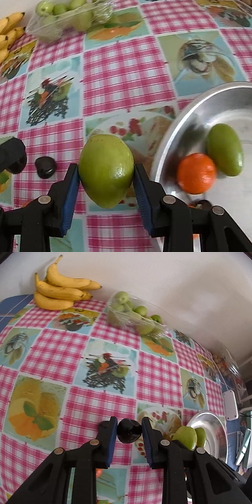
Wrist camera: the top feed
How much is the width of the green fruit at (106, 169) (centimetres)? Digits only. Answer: 4
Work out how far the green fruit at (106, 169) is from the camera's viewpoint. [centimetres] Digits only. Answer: 10
